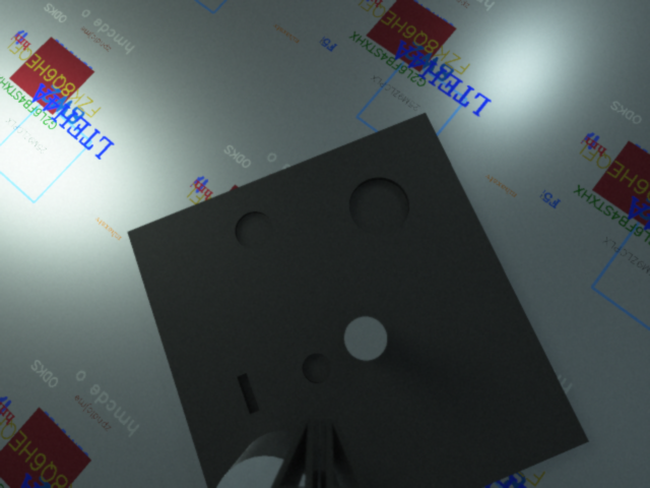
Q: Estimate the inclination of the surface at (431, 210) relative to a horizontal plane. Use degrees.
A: 0 deg
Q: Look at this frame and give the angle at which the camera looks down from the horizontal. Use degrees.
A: 79 deg
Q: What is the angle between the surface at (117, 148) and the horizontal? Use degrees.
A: 0 deg
